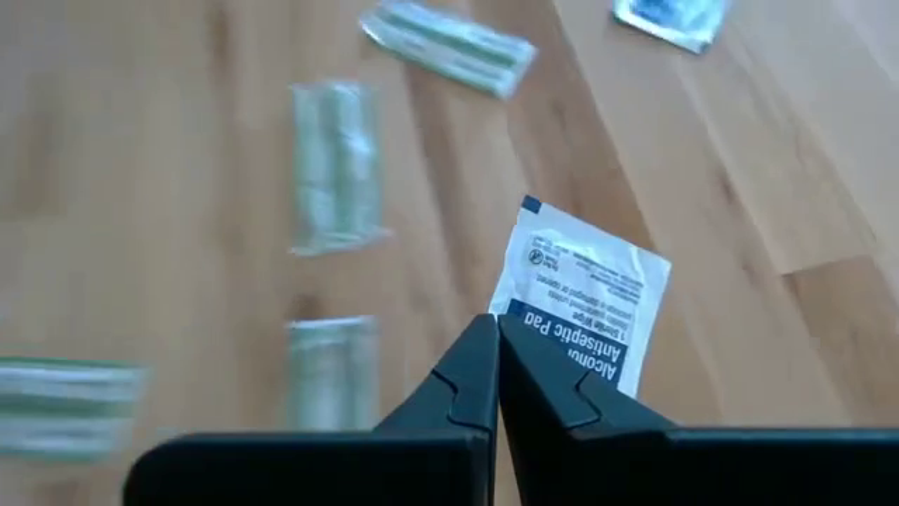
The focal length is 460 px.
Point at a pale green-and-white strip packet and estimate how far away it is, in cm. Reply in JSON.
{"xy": [335, 146], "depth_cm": 22.5}
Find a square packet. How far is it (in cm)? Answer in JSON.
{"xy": [582, 281], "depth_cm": 19.3}
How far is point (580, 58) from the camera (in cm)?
23.3
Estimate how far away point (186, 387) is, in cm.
19.1
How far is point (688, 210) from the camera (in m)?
0.201
